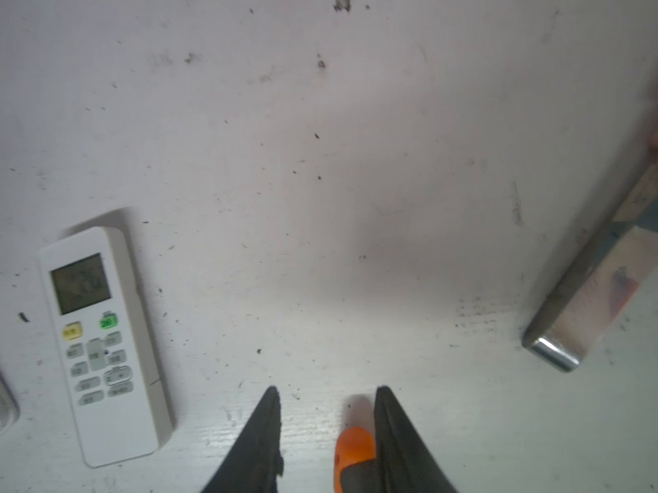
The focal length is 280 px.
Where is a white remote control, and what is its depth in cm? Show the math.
Position in the image: (106, 353)
Opposite edges: (76, 234), (131, 457)
Apparent size = sqrt((131 - 76)^2 + (457 - 234)^2) = 230 px
Real size: about 12.8 cm
Depth = focal length * real size / apparent size = 280 * 12.8 / 230 = 15.6 cm
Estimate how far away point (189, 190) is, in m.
0.174
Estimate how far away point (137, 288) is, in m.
0.178
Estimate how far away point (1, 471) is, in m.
0.193
